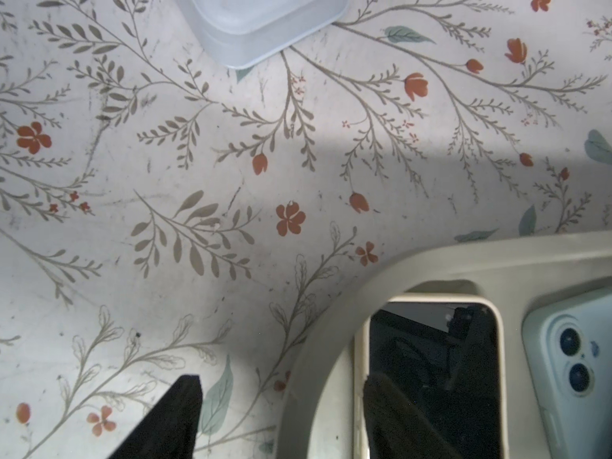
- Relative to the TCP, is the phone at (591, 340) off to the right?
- Yes.
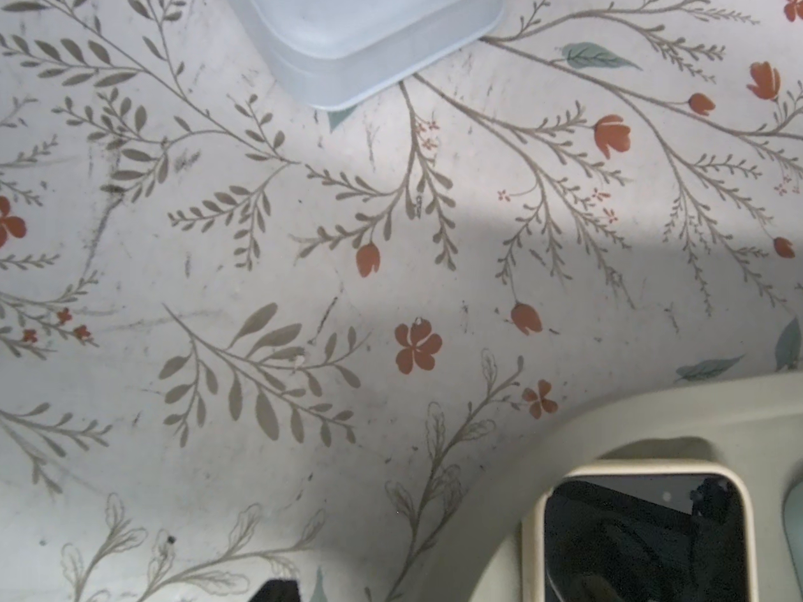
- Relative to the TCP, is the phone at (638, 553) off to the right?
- Yes.
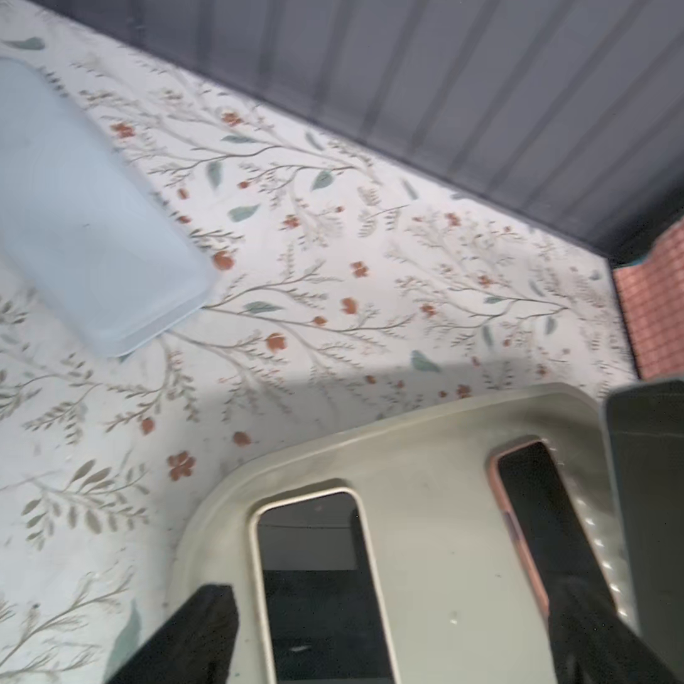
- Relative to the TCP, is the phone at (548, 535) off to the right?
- Yes.
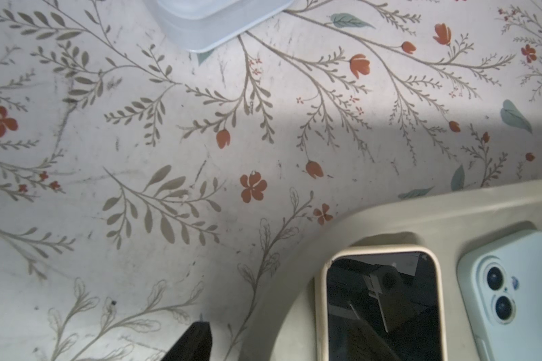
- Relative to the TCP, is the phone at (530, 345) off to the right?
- Yes.
